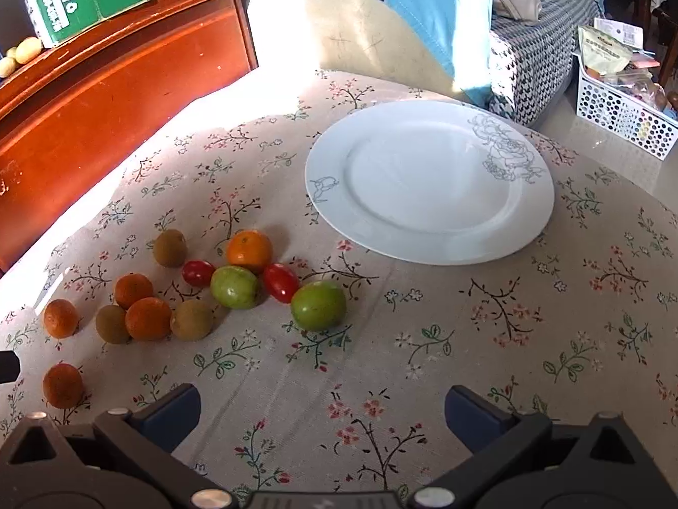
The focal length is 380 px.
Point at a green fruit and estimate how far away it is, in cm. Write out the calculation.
Position in the image: (318, 306)
Edges: (291, 314), (346, 299)
Apparent span = sqrt((346 - 291)^2 + (314 - 299)^2) = 57 px
Real span ≈ 3.3 cm
Depth = focal length * real span / apparent span = 380 * 3.3 / 57 = 22.0 cm
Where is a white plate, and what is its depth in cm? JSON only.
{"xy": [429, 186], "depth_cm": 28.5}
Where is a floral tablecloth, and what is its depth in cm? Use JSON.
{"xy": [480, 343], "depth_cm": 21.3}
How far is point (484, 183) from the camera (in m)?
0.28
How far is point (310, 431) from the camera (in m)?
0.20
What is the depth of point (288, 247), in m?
0.28
